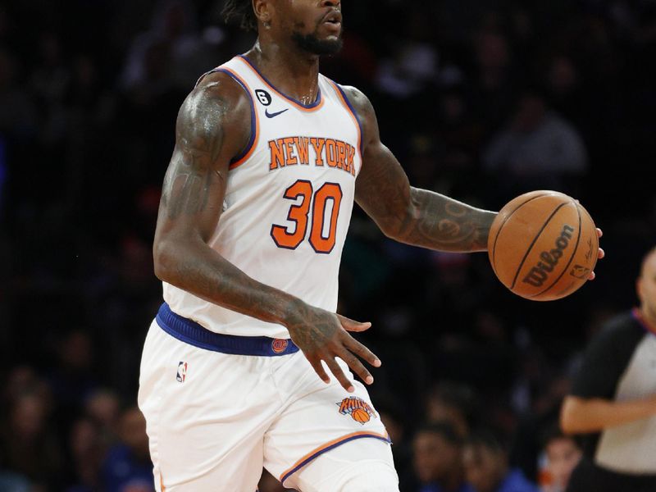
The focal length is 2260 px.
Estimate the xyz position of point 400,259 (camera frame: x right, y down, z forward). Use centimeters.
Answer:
(66, 12, 2047)

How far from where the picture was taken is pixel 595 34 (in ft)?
73.5

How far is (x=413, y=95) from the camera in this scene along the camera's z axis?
71.9 ft

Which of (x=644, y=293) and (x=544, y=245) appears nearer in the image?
(x=544, y=245)

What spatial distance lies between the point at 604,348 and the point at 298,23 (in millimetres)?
3519

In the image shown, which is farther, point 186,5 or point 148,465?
point 186,5

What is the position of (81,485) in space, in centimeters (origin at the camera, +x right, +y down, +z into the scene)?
(-202, 196, 1859)

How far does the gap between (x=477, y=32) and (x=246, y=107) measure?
15839 mm

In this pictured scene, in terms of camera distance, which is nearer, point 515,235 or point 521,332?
point 515,235

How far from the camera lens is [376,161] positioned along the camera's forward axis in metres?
9.79

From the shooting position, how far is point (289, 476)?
27.8ft

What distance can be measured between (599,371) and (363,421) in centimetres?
355

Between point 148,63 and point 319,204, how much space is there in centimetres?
1415

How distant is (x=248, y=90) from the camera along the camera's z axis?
8672mm

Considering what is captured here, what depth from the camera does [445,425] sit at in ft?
49.6

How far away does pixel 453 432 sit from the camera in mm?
15156

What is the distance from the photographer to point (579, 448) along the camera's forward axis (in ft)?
45.9

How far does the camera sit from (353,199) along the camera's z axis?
934cm

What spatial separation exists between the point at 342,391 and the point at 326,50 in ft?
4.48

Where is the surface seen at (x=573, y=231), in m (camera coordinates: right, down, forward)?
(0.97, -0.06, 8.91)

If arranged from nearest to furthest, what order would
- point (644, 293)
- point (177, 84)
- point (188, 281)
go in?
point (188, 281)
point (644, 293)
point (177, 84)

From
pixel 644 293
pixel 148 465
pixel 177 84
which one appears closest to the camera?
pixel 644 293

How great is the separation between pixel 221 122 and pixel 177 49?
14.4 metres
